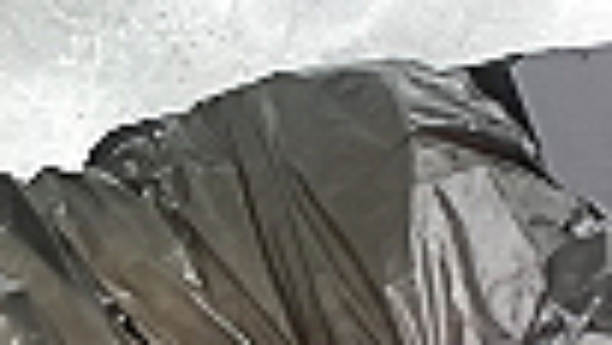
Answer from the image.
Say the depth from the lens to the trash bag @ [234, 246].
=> Around 14 cm.
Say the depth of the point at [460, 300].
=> Around 12 cm.
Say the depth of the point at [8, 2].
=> Around 72 cm.
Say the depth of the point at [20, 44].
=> Around 72 cm.
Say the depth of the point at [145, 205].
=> Around 16 cm.
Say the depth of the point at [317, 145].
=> Around 15 cm.
